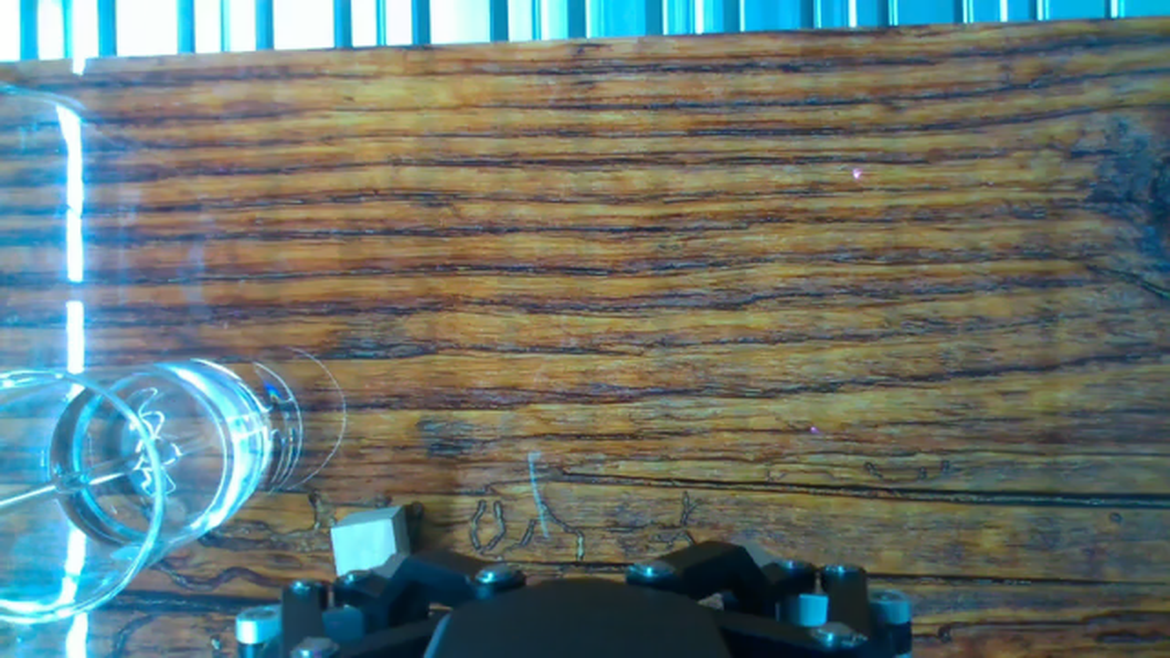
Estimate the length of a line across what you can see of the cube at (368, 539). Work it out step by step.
Actual size ≈ 3.4 cm
Opposite edges: (333, 546), (406, 533)
Size in pixels = sqrt((406 - 333)^2 + (546 - 533)^2) = 74 px
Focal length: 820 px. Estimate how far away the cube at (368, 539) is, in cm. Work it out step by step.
Distance = focal length * actual size / size in pixels = 820 * 3.4 / 74 = 37.7 cm
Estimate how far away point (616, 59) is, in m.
0.414
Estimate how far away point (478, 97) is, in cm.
41.3
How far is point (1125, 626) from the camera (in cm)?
40.4
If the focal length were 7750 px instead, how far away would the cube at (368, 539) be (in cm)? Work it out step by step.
Distance = focal length * actual size / size in pixels = 7750 * 3.4 / 74 = 356.1 cm
